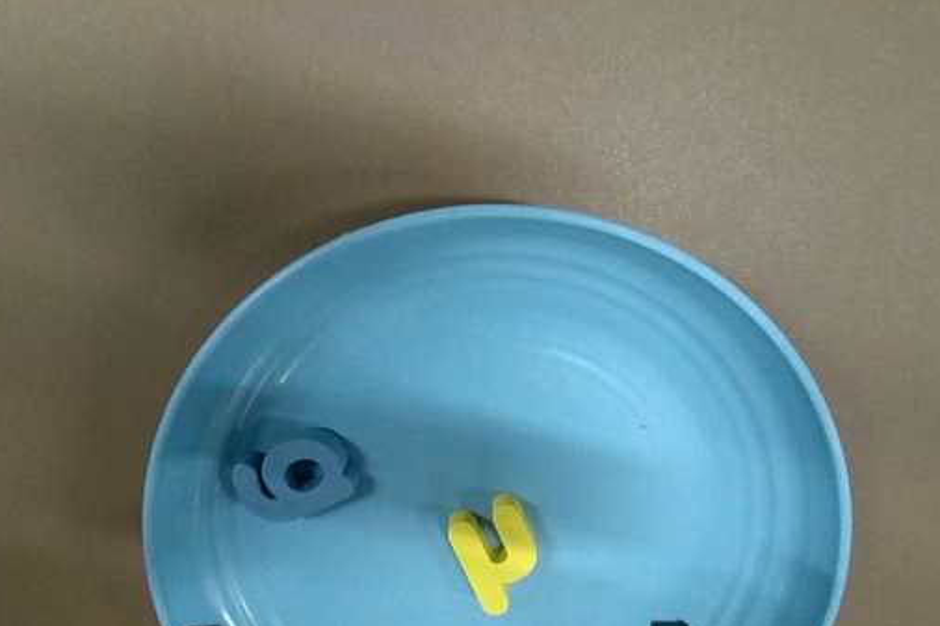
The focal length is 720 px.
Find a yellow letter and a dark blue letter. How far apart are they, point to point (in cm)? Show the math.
Yellow letter: pixel (495, 554), depth ≈ 21.8 cm
Dark blue letter: pixel (296, 474), depth ≈ 21.2 cm
Offset in the image plane ≈ 6.4 cm
Depth offset = 21.8 − 21.2 = 0.6 cm
Straight-line distance = √(offset in the image plane² + depth offset²) = √(6.4² + 0.6²) = 6.4 cm
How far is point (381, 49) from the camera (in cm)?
18.8
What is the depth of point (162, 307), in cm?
20.6
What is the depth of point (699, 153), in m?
0.20
